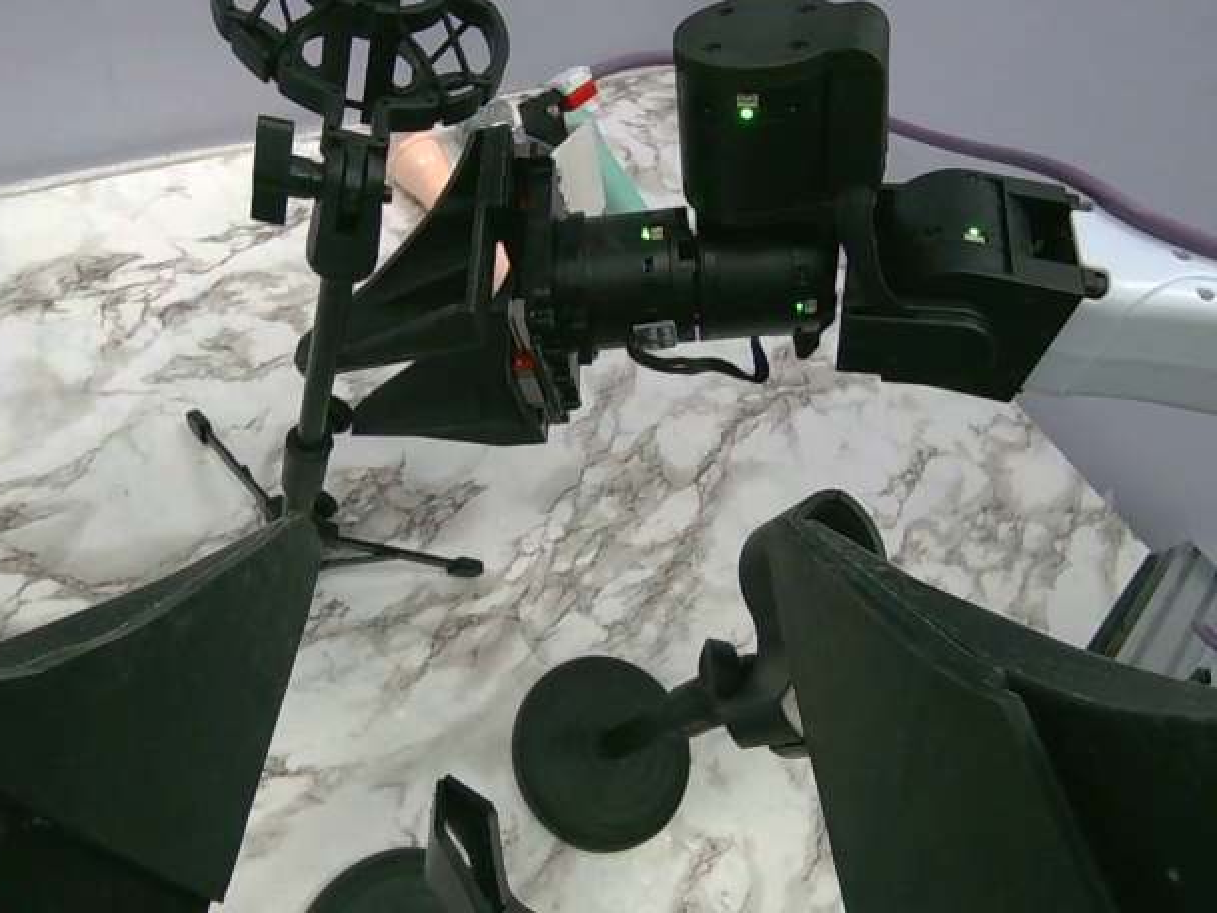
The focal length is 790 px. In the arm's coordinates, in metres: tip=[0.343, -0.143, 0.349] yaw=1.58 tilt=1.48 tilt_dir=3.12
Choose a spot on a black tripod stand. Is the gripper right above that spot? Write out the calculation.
Black tripod stand: pixel (299, 37)
Spot straight below the gripper: (353, 816)
Offset right in the picture ≈ -0.077 m
Offset up in the picture ≈ 0.166 m
Picture right, in the arm's axes = (cos(yaw), sin(yaw)) = (cos(1.58), sin(1.58)) = (-0.009, 1.000)
Picture up, in the arm's axes = (-sin(yaw), cos(yaw)) = (-1.000, -0.009)
Move = offset right × picture right + offset up × picture up = -0.077 × (-0.009, 1.000) + 0.166 × (-1.000, -0.009) = (-0.165, -0.078) m
Goal = tip + move = (0.343, -0.143) + (-0.165, -0.078) = (0.178, -0.221) m
Distance to move = √((-0.165)² + (-0.078)²) = 0.183 m
Lined up (within 0.02 m)? 0.183 ≥ 0.02, so no
